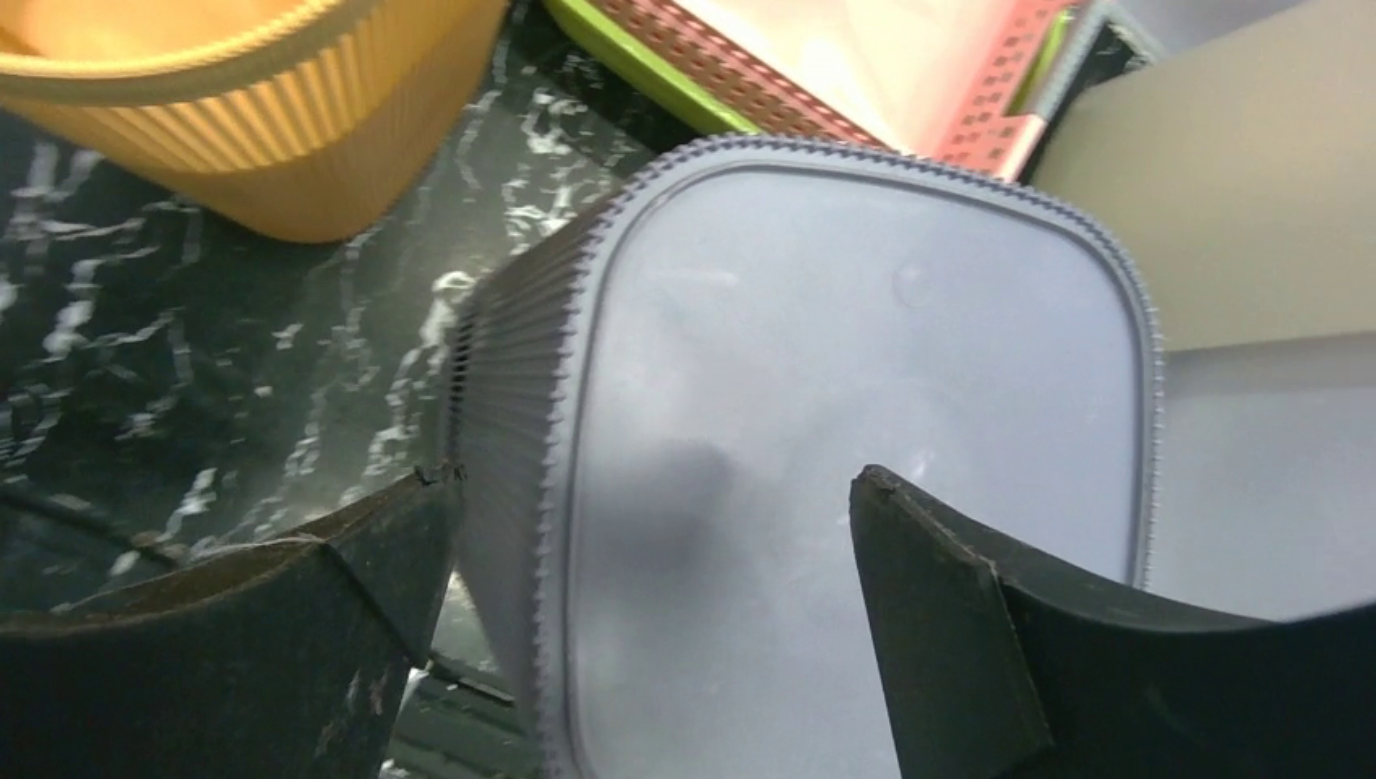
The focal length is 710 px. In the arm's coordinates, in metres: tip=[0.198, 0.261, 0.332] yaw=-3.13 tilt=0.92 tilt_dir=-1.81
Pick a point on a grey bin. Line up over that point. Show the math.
Grey bin: pixel (818, 309)
Where the gripper would land: (623, 469)
Error right in the image ≈ 0.054 m
Error up in the image ≈ 0.042 m
Image right, in the arm's axes = (cos(yaw), sin(yaw)) = (cos(-3.13), sin(-3.13)) = (-1.000, -0.012)
Image up, in the arm's axes = (-sin(yaw), cos(yaw)) = (0.012, -1.000)
Move = error right · image right + error up · image up = 0.054 · (-1.000, -0.012) + 0.042 · (0.012, -1.000) = (-0.053, -0.043) m
Target = tip + move = (0.198, 0.261) + (-0.053, -0.043) = (0.145, 0.218) m
Distance to move = √((-0.053)² + (-0.043)²) = 0.068 m
Lined up to begin with (within 0.02 m)? 0.068 ≥ 0.02, so no
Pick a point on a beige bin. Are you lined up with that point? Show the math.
Beige bin: pixel (279, 104)
Where the gripper would land: (623, 469)
Error right in the image ≈ -0.083 m
Error up in the image ≈ 0.096 m
Image right, in the arm's axes = (cos(yaw), sin(yaw)) = (cos(-3.13), sin(-3.13)) = (-1.000, -0.012)
Image up, in the arm's axes = (-sin(yaw), cos(yaw)) = (0.012, -1.000)
Move = error right · image right + error up · image up = -0.083 · (-1.000, -0.012) + 0.096 · (0.012, -1.000) = (0.084, -0.095) m
Target = tip + move = (0.198, 0.261) + (0.084, -0.095) = (0.282, 0.166) m
Distance to move = √(0.084² + (-0.095)²) = 0.127 m
Lined up (within 0.02 m)? 0.127 ≥ 0.02, so no
